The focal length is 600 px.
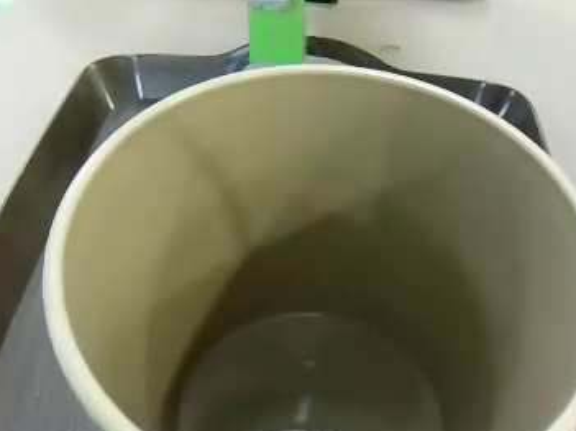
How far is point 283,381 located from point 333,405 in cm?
1.8

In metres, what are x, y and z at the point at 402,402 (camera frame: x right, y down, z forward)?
(0.033, 0.053, 0.162)

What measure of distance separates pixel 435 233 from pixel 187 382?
0.245 ft

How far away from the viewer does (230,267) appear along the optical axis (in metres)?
0.142

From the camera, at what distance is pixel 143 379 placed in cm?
12.2

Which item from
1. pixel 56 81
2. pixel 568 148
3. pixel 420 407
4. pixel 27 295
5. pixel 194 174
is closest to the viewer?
pixel 194 174

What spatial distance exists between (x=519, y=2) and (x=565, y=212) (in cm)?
49.0

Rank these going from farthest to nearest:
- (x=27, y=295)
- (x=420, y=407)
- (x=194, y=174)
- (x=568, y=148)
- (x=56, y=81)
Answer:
(x=56, y=81)
(x=568, y=148)
(x=27, y=295)
(x=420, y=407)
(x=194, y=174)

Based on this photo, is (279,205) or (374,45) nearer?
(279,205)

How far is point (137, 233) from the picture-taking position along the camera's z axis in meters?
0.111

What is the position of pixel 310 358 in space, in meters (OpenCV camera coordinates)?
(0.007, 0.041, 0.169)

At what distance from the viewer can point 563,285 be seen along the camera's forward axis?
9.7 cm

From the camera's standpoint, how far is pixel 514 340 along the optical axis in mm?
114

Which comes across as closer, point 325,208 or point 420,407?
point 325,208

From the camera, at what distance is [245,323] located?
0.160m

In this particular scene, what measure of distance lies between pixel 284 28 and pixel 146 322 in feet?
0.450

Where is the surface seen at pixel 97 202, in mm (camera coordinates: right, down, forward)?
(-32, -2, 98)

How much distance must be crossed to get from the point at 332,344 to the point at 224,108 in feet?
0.269

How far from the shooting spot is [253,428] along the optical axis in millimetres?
175

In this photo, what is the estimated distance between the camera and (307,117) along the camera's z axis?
0.122m

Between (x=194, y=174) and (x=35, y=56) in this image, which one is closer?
(x=194, y=174)

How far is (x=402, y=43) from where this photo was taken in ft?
1.448
